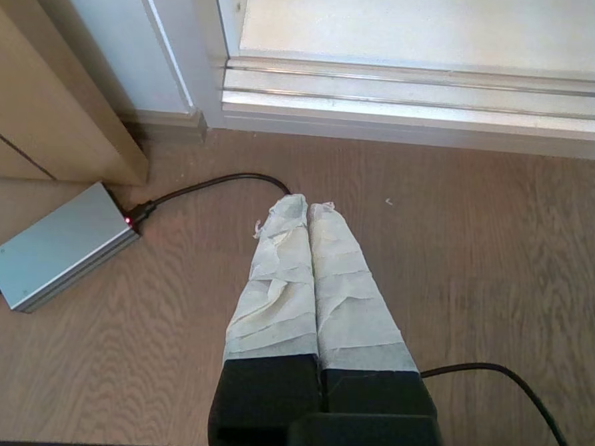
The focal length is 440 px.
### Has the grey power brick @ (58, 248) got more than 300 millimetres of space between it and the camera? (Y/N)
Y

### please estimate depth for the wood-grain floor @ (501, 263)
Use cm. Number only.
71.4

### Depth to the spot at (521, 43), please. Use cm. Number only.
74.9

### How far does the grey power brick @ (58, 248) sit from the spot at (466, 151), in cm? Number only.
68.2

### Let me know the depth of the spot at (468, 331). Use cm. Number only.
67.8

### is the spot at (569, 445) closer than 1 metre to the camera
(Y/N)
Y

